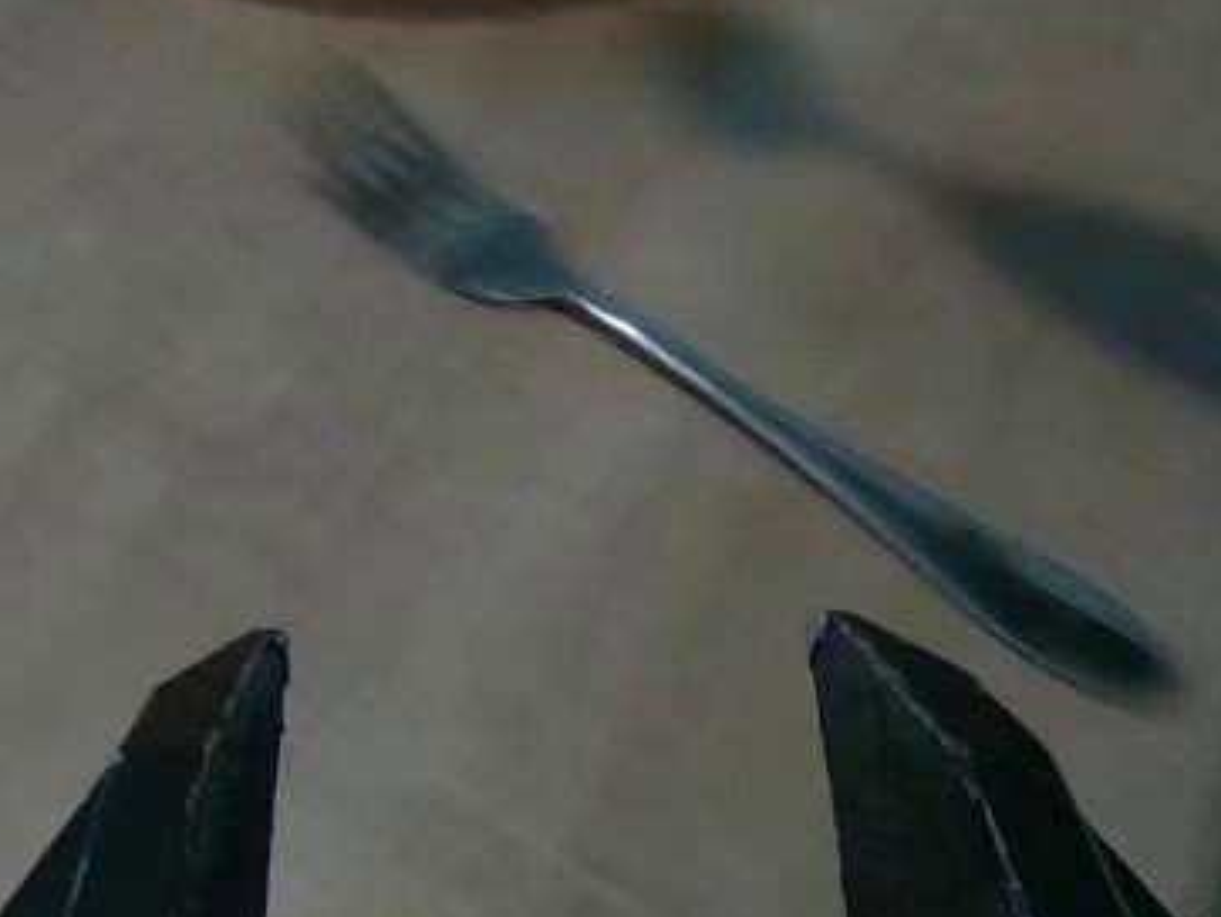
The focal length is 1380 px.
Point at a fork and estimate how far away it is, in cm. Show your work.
Position in the image: (386, 173)
Edge pixels: (299, 106), (1143, 700)
Span in the image = sqrt((1143 - 299)^2 + (700 - 106)^2) = 1032 px
True span: about 16.9 cm
Distance = focal length * true span / span in the image = 1380 * 16.9 / 1032 = 22.6 cm
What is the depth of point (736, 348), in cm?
22.4
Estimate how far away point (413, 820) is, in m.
0.177
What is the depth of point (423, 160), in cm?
24.3
